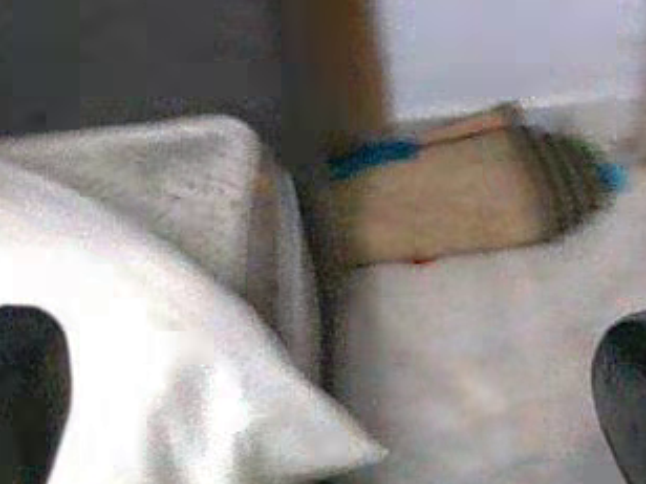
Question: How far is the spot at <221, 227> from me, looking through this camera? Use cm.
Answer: 68 cm

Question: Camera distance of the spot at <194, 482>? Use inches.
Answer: 17 in

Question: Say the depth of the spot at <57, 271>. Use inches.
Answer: 17 in

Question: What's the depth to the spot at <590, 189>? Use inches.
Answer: 48 in

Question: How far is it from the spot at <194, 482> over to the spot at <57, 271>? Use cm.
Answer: 13 cm

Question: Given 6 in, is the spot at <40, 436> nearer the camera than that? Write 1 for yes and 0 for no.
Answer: 1

